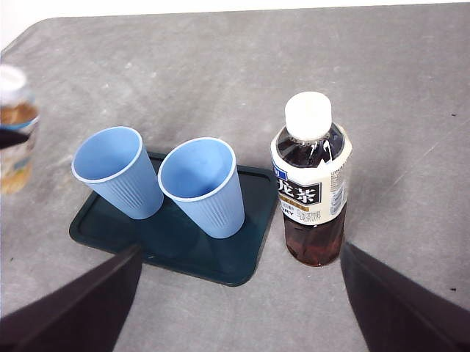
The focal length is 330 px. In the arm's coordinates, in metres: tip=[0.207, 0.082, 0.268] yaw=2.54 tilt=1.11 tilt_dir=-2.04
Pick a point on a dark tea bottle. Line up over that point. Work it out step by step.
Dark tea bottle: pixel (313, 191)
Where the gripper would land: below the picture
Error right in the picture: about 0.031 m
Error up in the picture: about 0.095 m
Picture right, in the arm's axes = (cos(yaw), sin(yaw)) = (cos(2.54), sin(2.54)) = (-0.824, 0.566)
Picture up, in the arm's axes = (-sin(yaw), cos(yaw)) = (-0.566, -0.824)
Move = error right * picture right + error up * picture up = 0.031 * (-0.824, 0.566) + 0.095 * (-0.566, -0.824) = (-0.079, -0.061) m
Goal = tip + move = (0.207, 0.082) + (-0.079, -0.061) = (0.128, 0.021) m
Distance to move = sqrt((-0.079)^2 + (-0.061)^2) = 0.100 m
Already lined up (within 0.02 m)? 0.100 >= 0.02, so no
